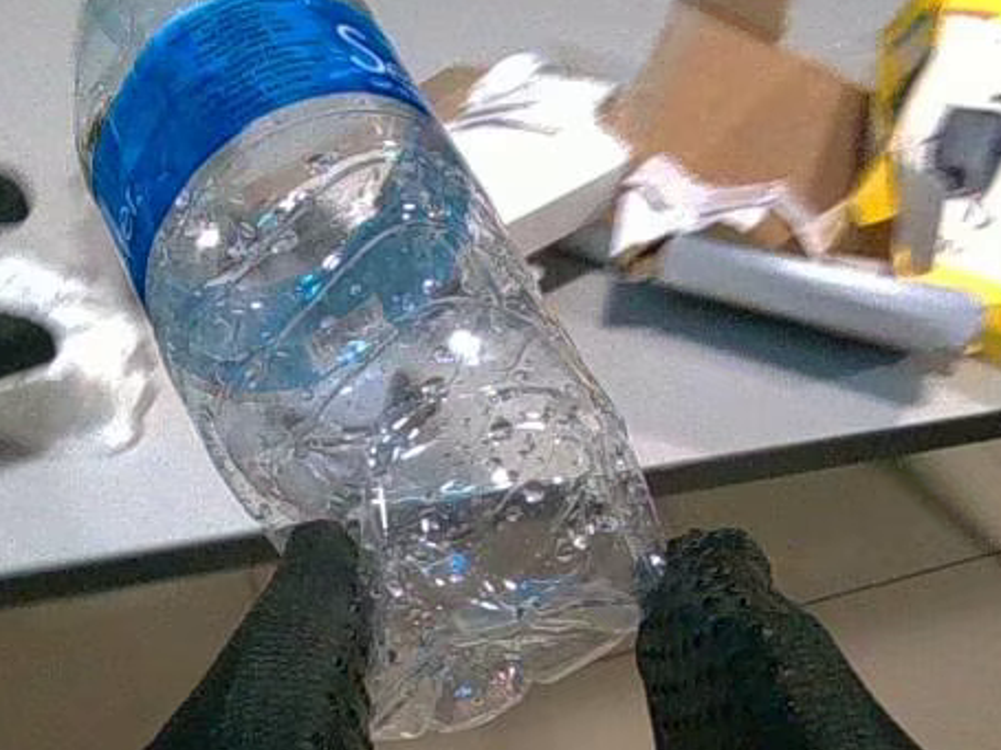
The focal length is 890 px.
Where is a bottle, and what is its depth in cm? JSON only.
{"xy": [372, 366], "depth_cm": 10.3}
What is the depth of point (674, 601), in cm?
9.5
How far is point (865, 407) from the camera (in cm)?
29.3
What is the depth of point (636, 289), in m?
0.326
